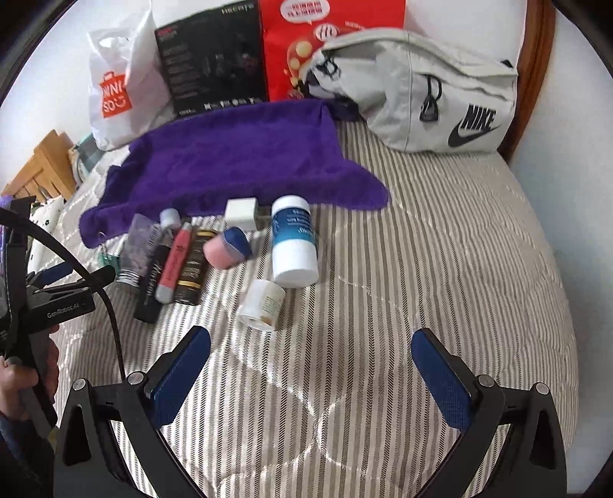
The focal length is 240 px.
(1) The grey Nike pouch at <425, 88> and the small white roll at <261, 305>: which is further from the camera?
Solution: That would be the grey Nike pouch.
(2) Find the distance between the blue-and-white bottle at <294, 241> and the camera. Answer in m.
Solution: It's roughly 0.182 metres from the lens.
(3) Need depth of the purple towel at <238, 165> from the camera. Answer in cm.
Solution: Close to 27.8 centimetres.
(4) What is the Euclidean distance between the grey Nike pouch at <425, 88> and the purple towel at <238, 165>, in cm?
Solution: Estimated: 26.2 centimetres.
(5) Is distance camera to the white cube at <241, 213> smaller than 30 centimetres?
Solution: yes
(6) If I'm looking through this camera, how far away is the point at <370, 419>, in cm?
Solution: Maybe 14.2 centimetres.
